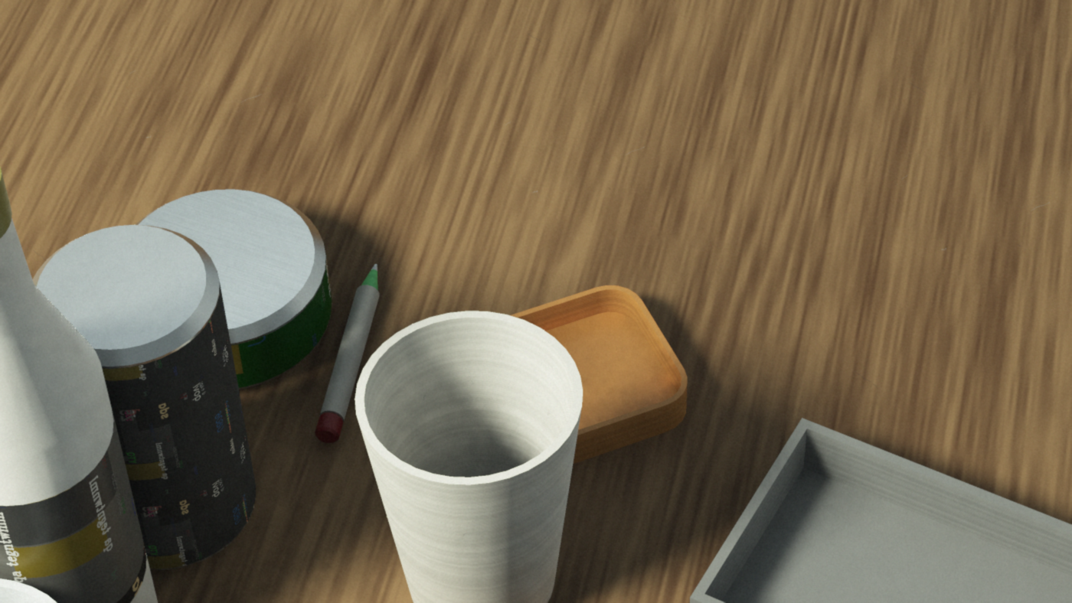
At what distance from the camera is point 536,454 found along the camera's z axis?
0.869m

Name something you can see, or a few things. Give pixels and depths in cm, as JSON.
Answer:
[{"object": "pen", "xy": [348, 360], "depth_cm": 95.3}, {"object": "cup", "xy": [471, 427], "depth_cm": 87.3}]

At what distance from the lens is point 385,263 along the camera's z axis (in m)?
1.001

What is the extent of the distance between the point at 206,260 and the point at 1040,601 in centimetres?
32.2

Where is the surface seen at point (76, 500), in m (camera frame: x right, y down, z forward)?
(-0.148, 0.064, 0.784)

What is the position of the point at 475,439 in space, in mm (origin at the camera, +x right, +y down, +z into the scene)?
(-22, 50, 877)

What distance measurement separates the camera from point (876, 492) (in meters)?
0.907

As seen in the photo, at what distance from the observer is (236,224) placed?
0.969 meters

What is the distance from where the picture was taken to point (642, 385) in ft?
3.113

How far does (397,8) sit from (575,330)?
21.7 cm

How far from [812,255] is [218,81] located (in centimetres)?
27.8

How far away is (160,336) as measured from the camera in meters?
0.812

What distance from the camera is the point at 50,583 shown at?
80.6 cm

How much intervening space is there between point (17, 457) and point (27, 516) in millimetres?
29

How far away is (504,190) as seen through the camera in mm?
1028

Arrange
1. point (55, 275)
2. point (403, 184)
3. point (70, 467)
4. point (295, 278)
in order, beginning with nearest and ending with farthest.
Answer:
point (70, 467) → point (55, 275) → point (295, 278) → point (403, 184)

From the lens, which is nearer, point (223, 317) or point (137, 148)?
point (223, 317)

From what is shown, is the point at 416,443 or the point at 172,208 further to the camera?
the point at 172,208
